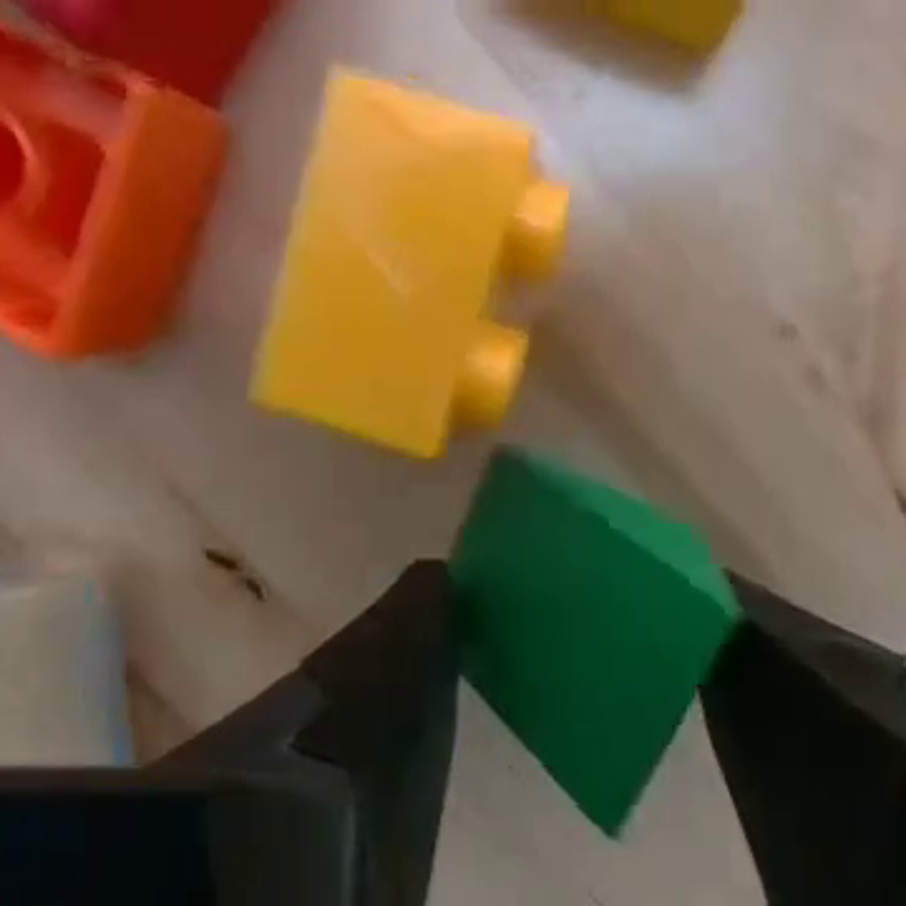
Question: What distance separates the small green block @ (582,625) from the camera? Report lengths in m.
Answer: That's 0.093 m.

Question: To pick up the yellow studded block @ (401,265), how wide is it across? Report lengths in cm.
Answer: About 2.1 cm across.

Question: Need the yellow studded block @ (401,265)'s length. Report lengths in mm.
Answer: About 33 mm, I think.

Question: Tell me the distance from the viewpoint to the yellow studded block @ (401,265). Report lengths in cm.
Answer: It's 7.9 cm away.

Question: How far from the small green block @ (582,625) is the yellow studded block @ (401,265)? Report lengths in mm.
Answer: Straight line: 44 mm.

